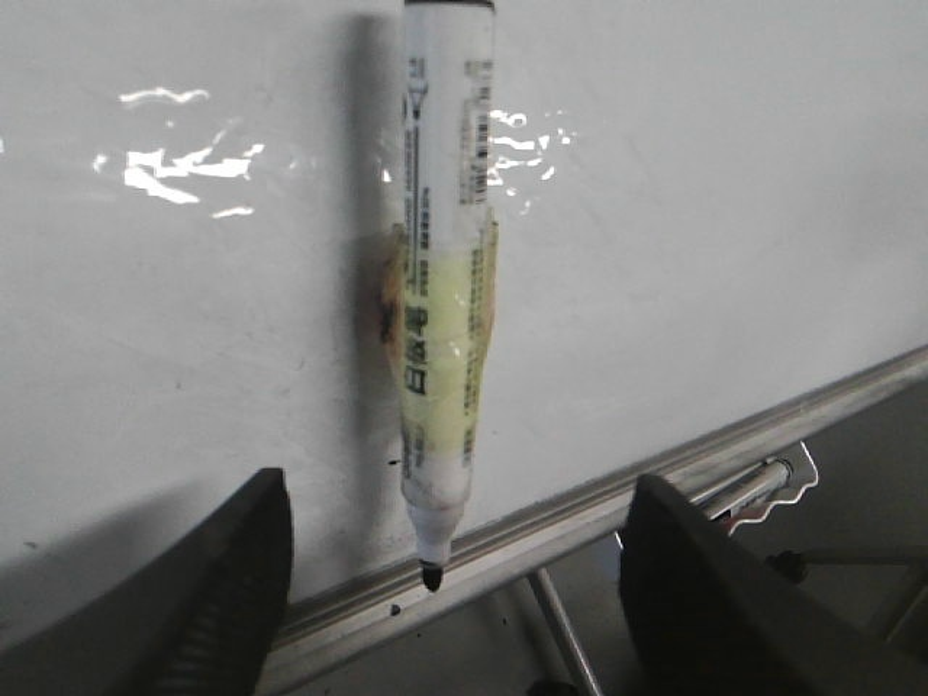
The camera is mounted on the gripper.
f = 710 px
wrist-cam vertical offset from the gripper's centerline to the marker seen at (442, 290): 32 mm up.
the marker seen at (442, 290) depth along approach from fingertips: 24 mm.
hand lateral shift for the marker seen at (442, 290): 3 mm left.
